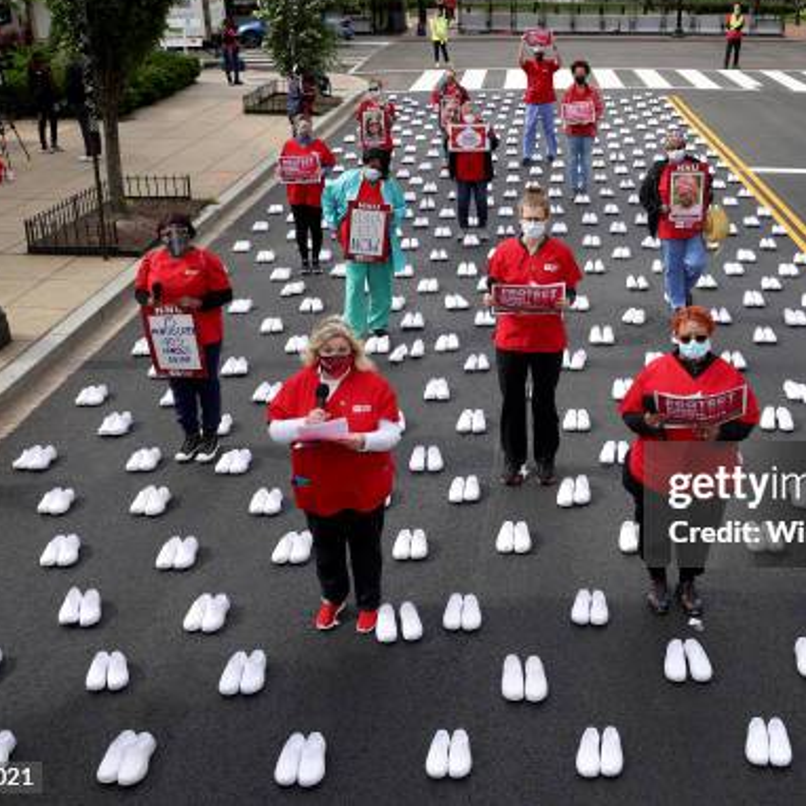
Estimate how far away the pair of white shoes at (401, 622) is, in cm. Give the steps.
Edges: (375, 628), (423, 628)
Real size ≈ 27.9 cm
Size in pixels = 423 - 375 = 48 px
Focal length ≈ 1090 px
Distance from the camera = focal length · real size / size in pixels = 1090 · 27.9 / 48 = 633.6 cm
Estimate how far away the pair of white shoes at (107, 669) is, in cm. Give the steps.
Edges: (85, 676), (129, 676)
Real size ≈ 23.6 cm
Size in pixels = 129 - 85 = 44 px
Distance from the camera = focal length · real size / size in pixels = 1090 · 23.6 / 44 = 584.6 cm
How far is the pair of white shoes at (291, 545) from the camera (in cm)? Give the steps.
Edges: (271, 553), (311, 553)
Real size ≈ 25.6 cm
Size in pixels = 311 - 271 = 40 px
Distance from the camera = focal length · real size / size in pixels = 1090 · 25.6 / 40 = 697.6 cm
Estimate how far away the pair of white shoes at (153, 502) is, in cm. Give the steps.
Edges: (131, 501), (171, 501)
Real size ≈ 27.6 cm
Size in pixels = 171 - 131 = 40 px
Distance from the camera = focal length · real size / size in pixels = 1090 · 27.6 / 40 = 752.1 cm
